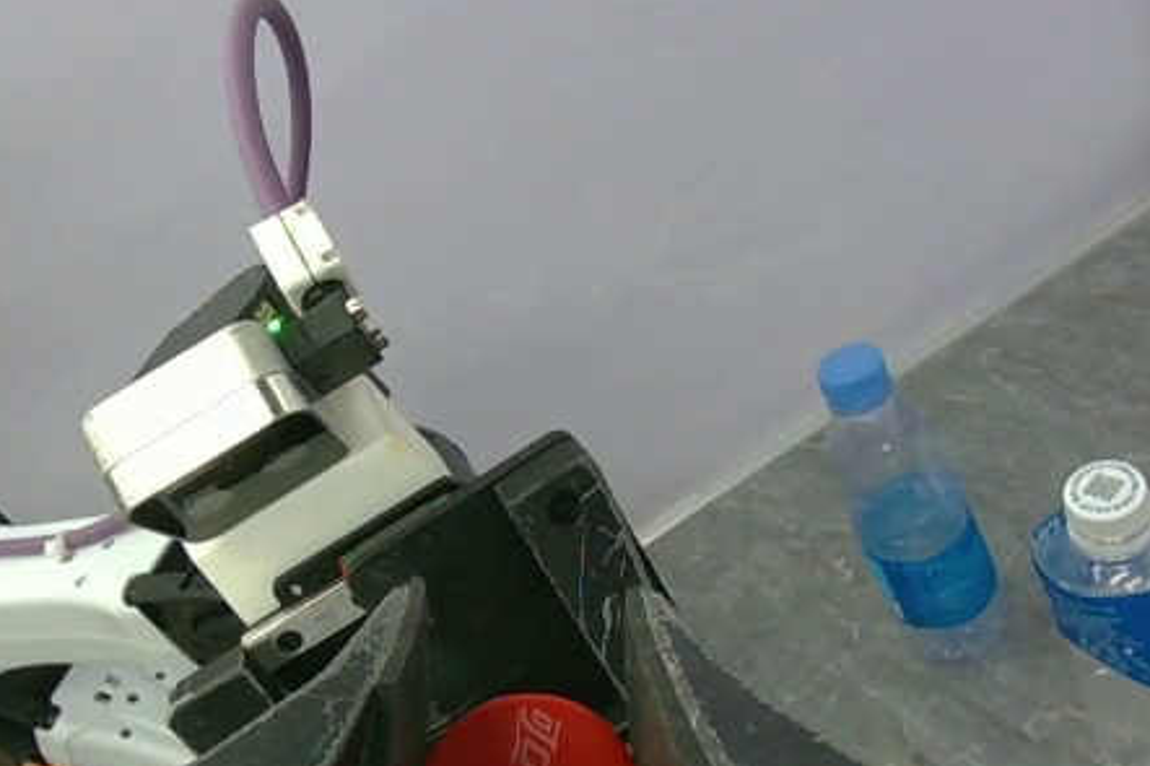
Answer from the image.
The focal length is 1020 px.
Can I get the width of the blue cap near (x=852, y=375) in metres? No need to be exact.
around 0.03 meters
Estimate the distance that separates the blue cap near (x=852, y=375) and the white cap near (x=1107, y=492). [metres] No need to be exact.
around 0.13 meters
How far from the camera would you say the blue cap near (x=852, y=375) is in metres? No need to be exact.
around 0.48 meters
